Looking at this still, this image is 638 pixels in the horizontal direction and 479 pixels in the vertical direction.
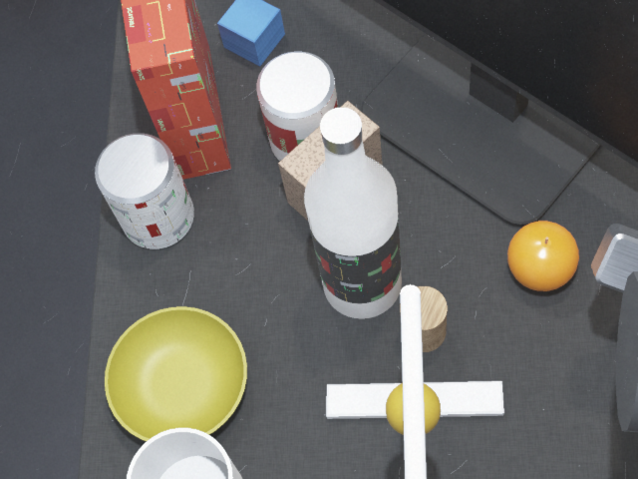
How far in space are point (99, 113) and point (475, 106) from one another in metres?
1.169

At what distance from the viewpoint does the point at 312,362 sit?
108.2 cm

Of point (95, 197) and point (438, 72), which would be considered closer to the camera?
point (438, 72)

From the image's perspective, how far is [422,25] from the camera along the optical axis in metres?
1.112

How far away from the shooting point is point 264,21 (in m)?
1.189

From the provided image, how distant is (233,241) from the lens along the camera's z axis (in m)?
1.141

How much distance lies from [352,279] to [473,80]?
26.9 cm

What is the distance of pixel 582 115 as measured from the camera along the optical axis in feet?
3.394

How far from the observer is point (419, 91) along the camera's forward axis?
1.182 m

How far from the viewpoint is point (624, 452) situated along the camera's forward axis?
1023 millimetres

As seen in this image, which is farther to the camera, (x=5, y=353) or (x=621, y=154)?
(x=5, y=353)

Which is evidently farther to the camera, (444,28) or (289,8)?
(289,8)

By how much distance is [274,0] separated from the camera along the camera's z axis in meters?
1.257

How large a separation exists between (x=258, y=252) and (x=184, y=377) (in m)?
0.144

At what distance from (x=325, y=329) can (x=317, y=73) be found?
0.795 feet

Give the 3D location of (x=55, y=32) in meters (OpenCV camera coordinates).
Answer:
(-0.519, -0.407, 2.268)

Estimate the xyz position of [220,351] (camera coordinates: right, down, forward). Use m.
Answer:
(-0.092, 0.105, 1.084)
